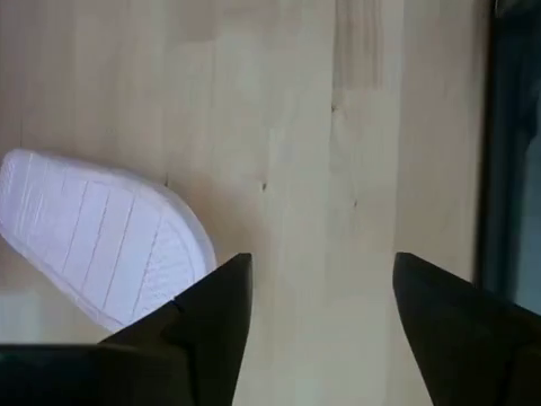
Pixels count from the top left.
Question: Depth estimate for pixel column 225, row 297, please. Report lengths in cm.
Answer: Approx. 7.4 cm

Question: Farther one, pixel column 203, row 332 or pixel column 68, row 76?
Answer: Pixel column 68, row 76

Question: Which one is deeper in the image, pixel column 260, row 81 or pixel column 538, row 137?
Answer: Pixel column 260, row 81

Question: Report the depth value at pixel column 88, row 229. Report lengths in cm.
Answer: Approx. 25.3 cm

